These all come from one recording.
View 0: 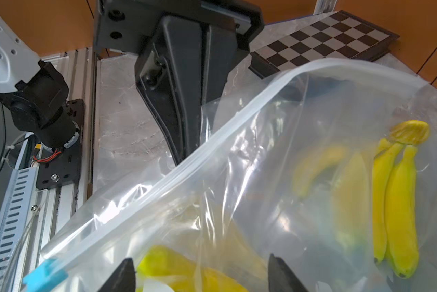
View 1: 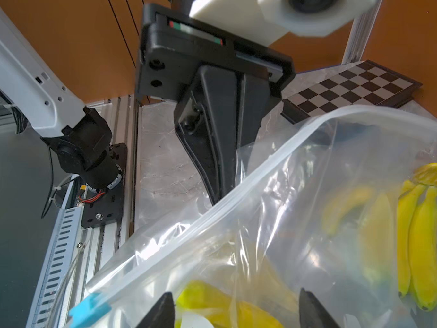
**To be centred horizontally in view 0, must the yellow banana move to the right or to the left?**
Left

